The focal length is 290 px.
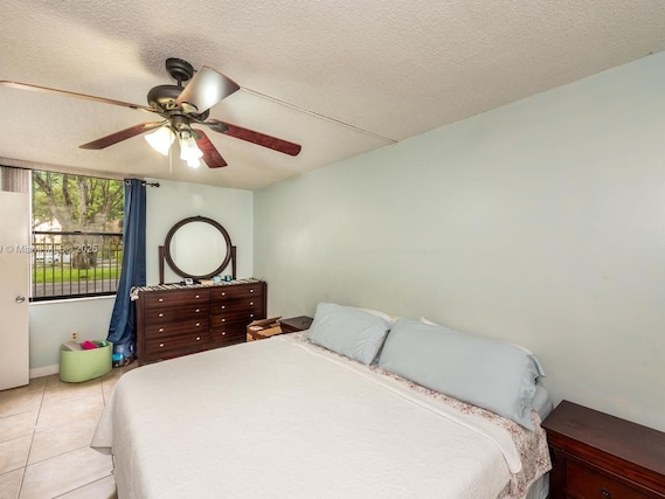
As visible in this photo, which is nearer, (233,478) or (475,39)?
(233,478)

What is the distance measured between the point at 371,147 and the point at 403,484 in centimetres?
254

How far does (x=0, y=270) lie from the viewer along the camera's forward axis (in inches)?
113

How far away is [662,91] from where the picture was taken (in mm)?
1495

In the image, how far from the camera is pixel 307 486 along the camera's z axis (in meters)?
1.05

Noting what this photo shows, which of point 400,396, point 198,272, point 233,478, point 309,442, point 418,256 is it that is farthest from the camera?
point 198,272

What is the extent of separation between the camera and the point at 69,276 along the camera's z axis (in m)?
3.50

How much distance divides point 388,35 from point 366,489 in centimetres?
185

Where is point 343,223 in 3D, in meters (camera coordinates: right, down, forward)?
(0.11, -0.28, 3.19)

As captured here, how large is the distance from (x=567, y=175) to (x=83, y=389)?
461 centimetres

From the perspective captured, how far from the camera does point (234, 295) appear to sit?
4.17 meters

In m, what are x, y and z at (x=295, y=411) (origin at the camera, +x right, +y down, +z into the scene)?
(-0.20, 0.85, 1.52)

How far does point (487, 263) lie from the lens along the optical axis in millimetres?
2091

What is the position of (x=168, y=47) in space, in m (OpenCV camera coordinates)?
(-0.78, -0.96, 1.37)

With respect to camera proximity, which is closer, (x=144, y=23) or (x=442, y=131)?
(x=144, y=23)

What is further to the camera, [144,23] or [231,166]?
[231,166]

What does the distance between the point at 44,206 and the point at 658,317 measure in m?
5.37

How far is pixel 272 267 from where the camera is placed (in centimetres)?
435

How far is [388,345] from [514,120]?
1.75 meters

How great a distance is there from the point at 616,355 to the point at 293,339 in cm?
218

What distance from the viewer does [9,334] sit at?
292 cm

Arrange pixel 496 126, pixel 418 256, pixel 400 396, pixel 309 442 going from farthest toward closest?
pixel 418 256 > pixel 496 126 > pixel 400 396 > pixel 309 442

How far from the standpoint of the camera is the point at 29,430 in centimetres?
230
